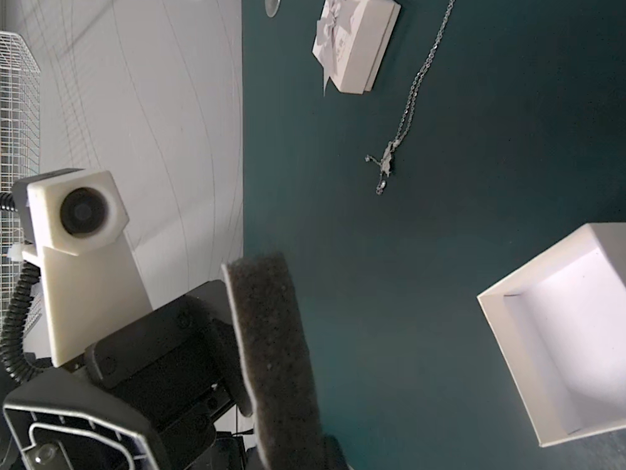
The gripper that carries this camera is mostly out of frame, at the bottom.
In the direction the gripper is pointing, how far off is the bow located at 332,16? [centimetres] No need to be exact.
about 34 cm
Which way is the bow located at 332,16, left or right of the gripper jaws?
right
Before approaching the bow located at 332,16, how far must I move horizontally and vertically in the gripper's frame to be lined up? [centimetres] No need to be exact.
right by 4 cm; up by 7 cm
